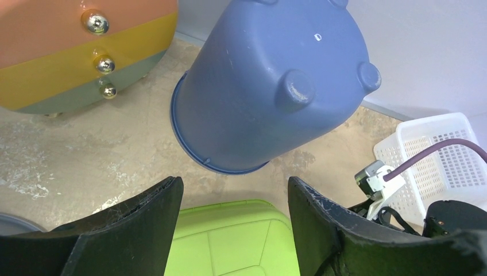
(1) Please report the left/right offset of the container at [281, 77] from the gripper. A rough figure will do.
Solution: right by 4 cm
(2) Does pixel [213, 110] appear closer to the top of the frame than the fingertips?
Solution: yes
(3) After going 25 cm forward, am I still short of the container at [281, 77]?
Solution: no
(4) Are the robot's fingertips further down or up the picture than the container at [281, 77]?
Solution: down
